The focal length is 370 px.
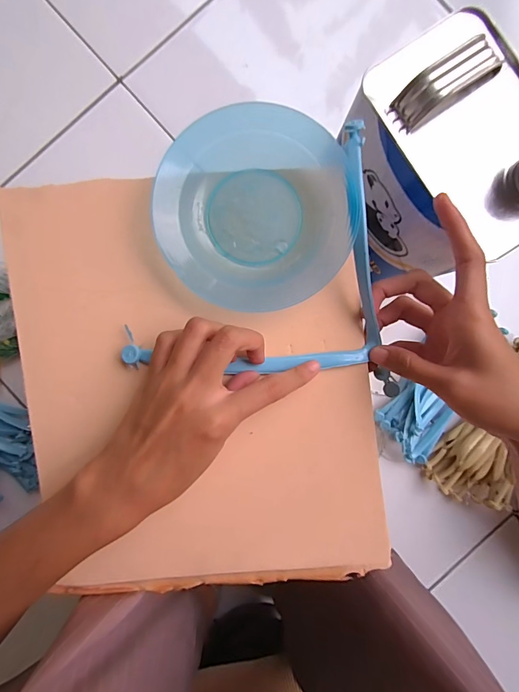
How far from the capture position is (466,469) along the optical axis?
48.6 cm

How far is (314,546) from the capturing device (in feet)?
0.87

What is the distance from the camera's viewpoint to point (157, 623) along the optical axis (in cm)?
30.7

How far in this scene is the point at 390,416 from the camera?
493 mm

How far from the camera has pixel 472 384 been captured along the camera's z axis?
0.707 feet

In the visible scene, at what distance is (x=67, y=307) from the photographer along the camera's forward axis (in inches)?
9.82

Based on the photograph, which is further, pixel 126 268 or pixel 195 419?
pixel 126 268

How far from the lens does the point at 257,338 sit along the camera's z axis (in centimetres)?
23.8

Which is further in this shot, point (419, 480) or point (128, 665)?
point (419, 480)

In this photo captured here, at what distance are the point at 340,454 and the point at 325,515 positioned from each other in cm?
4.3

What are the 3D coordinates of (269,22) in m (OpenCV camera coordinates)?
(0.014, -0.456, 0.491)

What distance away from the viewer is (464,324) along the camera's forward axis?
0.729 feet

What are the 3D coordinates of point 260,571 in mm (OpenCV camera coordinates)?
(0, 154, 264)

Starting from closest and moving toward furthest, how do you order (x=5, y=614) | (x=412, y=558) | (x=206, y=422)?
(x=206, y=422), (x=5, y=614), (x=412, y=558)

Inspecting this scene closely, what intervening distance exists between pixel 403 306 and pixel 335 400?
0.08 metres

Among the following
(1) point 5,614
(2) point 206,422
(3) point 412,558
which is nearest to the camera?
(2) point 206,422

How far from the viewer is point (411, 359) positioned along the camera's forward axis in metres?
0.24

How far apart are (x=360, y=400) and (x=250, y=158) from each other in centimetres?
18.5

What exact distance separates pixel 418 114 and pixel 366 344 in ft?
0.55

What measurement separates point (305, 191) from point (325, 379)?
13.3 centimetres

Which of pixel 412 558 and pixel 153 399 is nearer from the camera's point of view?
pixel 153 399

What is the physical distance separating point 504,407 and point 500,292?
596mm

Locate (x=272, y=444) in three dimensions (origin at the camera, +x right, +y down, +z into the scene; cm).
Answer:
(0.9, 6.9, 26.6)
